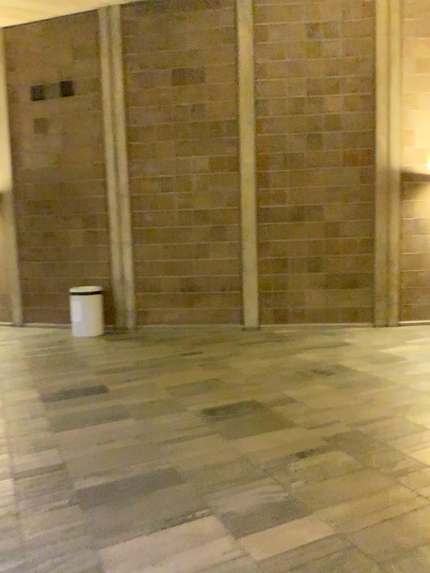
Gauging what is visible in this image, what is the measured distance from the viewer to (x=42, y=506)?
2.55 m

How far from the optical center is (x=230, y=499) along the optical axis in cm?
256

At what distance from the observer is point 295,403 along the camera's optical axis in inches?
157

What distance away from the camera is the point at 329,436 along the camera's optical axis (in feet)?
10.9

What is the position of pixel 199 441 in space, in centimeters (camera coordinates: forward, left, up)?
(332, 10, -112)

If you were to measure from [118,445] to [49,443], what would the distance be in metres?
0.50

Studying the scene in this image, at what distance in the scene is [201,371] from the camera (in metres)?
4.98

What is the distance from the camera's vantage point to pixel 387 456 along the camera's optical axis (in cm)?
300

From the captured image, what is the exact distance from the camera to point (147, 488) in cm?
270

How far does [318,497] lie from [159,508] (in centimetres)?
85

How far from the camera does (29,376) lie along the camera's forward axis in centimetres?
488

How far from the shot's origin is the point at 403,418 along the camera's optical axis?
141 inches

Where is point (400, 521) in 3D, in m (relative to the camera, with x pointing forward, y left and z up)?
(2.35, -0.92, -1.19)

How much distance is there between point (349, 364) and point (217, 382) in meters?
1.42

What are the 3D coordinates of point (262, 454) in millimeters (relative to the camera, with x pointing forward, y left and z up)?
(3084, -310, -1124)
